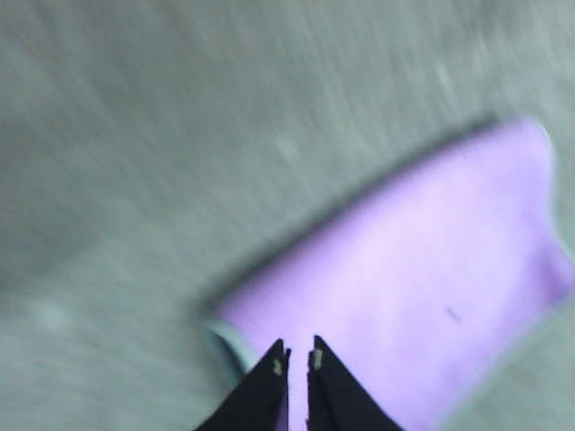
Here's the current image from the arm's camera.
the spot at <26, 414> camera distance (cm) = 17
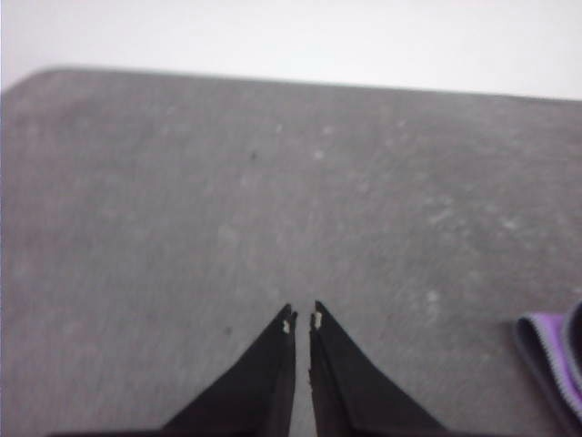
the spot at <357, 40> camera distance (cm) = 68
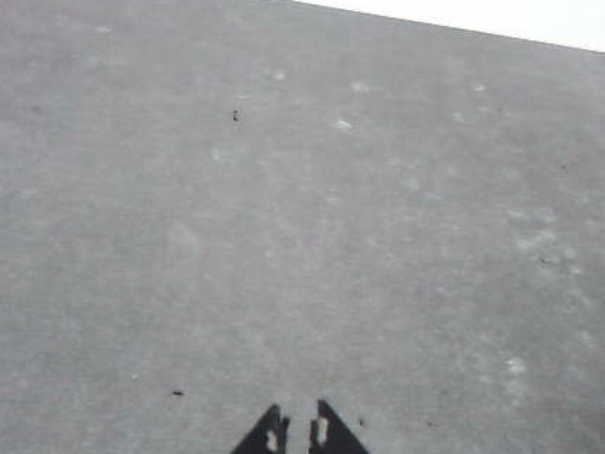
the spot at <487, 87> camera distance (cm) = 59
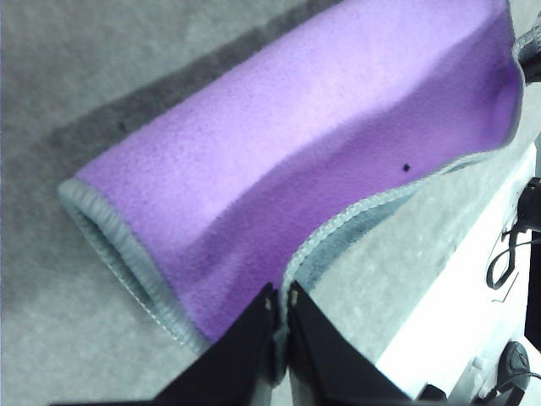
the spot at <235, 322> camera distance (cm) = 10
